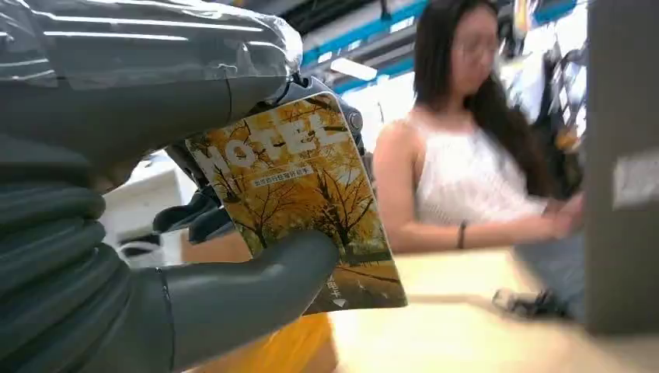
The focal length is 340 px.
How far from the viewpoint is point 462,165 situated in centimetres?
77.7

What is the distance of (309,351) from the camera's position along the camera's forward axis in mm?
314

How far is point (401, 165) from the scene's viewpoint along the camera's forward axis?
783 mm
